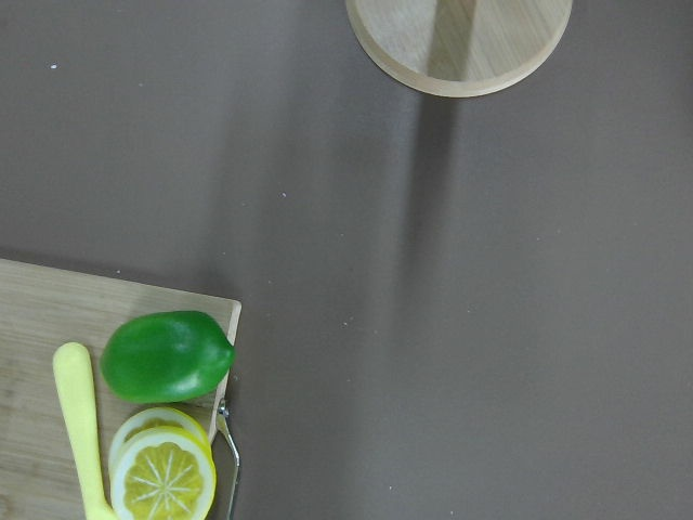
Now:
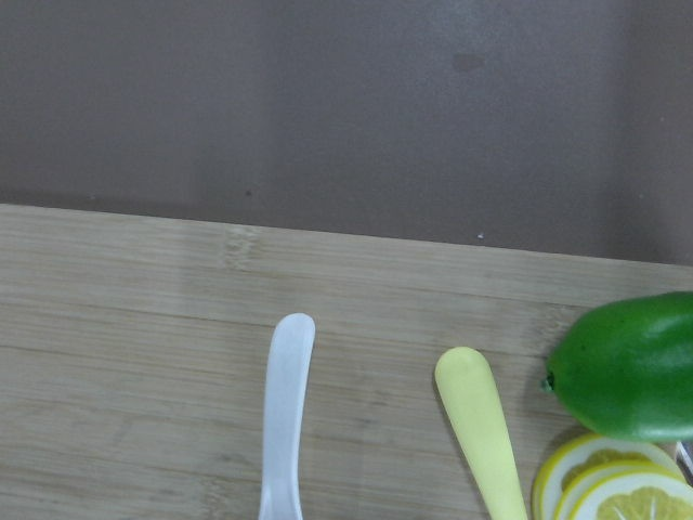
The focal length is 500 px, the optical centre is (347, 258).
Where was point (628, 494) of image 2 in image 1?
[156, 447]
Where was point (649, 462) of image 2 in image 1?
[181, 428]
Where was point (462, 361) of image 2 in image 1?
[67, 352]
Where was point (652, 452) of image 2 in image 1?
[183, 421]
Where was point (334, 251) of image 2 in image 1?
[4, 273]
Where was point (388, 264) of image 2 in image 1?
[38, 284]
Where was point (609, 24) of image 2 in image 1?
[215, 139]
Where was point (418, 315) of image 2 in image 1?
[53, 320]
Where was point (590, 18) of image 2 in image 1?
[204, 135]
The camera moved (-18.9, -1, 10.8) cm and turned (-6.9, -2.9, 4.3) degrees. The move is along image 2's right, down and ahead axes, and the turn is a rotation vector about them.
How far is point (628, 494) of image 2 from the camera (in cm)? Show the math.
Match in image 1: (156, 447)
Lens distortion: small
With the camera's turn undone = (156, 447) rotated by (6.9, 2.9, -4.3) degrees = (203, 390)
Shift in x = 203 - 628 = -425 px
Pixels from centre = 203 - 347 = -144 px
Depth = (focal length × move right - pixels from centre × move ahead) / shift = (500 × (-18.9) - (-144) × 10.8) / (-425) = (-9450 - (-1555.2)) / (-425) = -7894.8 / (-425) = 18.6 cm
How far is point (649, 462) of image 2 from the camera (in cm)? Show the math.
Match in image 1: (181, 428)
Lens distortion: small
With the camera's turn undone = (181, 428) rotated by (6.9, 2.9, -4.3) degrees = (224, 372)
Shift in x = 224 - 649 = -425 px
Pixels from centre = 224 - 347 = -123 px
Depth = (focal length × move right - pixels from centre × move ahead) / shift = (500 × (-18.9) - (-123) × 10.8) / (-425) = (-9450 - (-1328.4)) / (-425) = -8121.6 / (-425) = 19.1 cm
